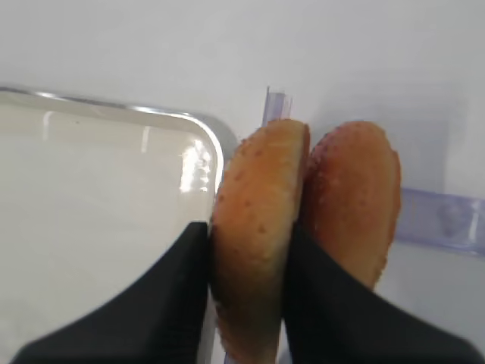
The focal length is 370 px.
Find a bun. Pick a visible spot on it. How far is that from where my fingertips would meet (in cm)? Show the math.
Where the fingertips would meet: pixel (243, 246), depth ≈ 12.2 cm
Bun: pixel (255, 215), depth ≈ 10.1 cm
Forward = object depth - fingertip depth = 10.1 - 12.2 = -2.1 cm
Right of the fingertips ≈ 0.3 cm
Down from the fingertips ≈ -1.3 cm
Total distance = √(forward² + right² + down²) = √((-2.1)² + 0.3² + (-1.3)²) = 2.5 cm
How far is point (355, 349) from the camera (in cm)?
5.4
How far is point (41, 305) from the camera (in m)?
0.268
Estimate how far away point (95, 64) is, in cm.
25.5
